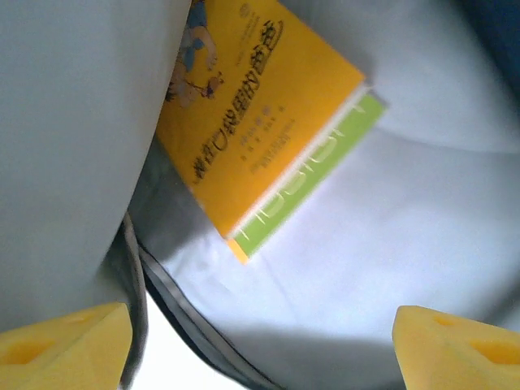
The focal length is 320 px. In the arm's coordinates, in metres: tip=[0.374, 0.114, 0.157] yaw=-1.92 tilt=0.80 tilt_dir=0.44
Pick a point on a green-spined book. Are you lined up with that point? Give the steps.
Green-spined book: pixel (325, 154)
Where the gripper would land if it went straight down: (384, 269)
Error right in the image: about -0.028 m
Error up in the image: about 0.071 m
Image right, in the arm's axes = (cos(yaw), sin(yaw)) = (cos(-1.92), sin(-1.92)) = (-0.342, -0.940)
Image up, in the arm's axes = (-sin(yaw), cos(yaw)) = (0.940, -0.342)
Move = error right * image right + error up * image up = -0.028 * (-0.342, -0.940) + 0.071 * (0.940, -0.342) = (0.076, 0.002) m
Goal = tip + move = (0.374, 0.114) + (0.076, 0.002) = (0.450, 0.116) m
Distance to move = sqrt(0.076^2 + 0.002^2) = 0.076 m
Lined up (within 0.02 m)? 0.076 >= 0.02, so no
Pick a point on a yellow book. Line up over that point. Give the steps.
Yellow book: pixel (252, 122)
Where the gripper would land if it went straight down: (384, 269)
Error right in the image: about -0.074 m
Error up in the image: about 0.096 m
Image right, in the arm's axes = (cos(yaw), sin(yaw)) = (cos(-1.92), sin(-1.92)) = (-0.342, -0.940)
Image up, in the arm's axes = (-sin(yaw), cos(yaw)) = (0.940, -0.342)
Move = error right * image right + error up * image up = -0.074 * (-0.342, -0.940) + 0.096 * (0.940, -0.342) = (0.116, 0.037) m
Goal = tip + move = (0.374, 0.114) + (0.116, 0.037) = (0.490, 0.151) m
Distance to move = sqrt(0.116^2 + 0.037^2) = 0.122 m
Already lined up (within 0.02 m)? 0.122 >= 0.02, so no
